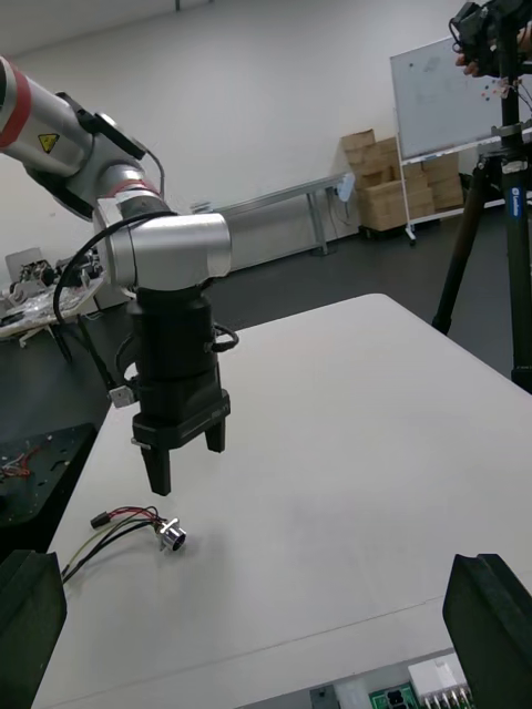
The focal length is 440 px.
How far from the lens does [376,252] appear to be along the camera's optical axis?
4639 mm

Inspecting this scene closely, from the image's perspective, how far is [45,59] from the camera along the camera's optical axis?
4.464 m

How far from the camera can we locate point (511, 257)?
90.7 cm

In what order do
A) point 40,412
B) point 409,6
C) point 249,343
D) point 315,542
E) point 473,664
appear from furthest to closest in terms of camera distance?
point 409,6, point 40,412, point 249,343, point 315,542, point 473,664

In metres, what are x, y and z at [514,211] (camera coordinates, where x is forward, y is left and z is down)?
(0.891, -0.526, -0.299)

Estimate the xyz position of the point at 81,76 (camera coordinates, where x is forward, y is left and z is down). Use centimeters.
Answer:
(453.2, 187.7, -293.7)

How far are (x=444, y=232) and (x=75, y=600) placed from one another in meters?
4.956

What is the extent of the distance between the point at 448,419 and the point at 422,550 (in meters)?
0.236

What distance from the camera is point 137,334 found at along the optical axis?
0.420 m

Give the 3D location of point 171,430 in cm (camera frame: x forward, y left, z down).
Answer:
(42.6, 8.7, 7.3)

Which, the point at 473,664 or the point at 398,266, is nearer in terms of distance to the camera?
the point at 473,664

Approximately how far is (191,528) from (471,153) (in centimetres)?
530.8

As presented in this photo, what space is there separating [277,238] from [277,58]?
6.161 feet

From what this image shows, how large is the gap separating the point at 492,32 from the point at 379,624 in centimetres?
104.3

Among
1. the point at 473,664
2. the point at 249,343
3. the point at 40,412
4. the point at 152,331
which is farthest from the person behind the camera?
the point at 40,412

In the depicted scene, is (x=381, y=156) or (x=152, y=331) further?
(x=381, y=156)

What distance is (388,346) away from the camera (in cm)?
88.8

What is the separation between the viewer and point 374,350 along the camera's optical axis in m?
0.884

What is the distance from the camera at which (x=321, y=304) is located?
3.655m

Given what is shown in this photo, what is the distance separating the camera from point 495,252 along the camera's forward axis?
12.508ft

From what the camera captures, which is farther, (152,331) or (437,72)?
(437,72)

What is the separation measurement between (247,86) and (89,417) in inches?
154.57

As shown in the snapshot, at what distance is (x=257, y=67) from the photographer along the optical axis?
4.600m
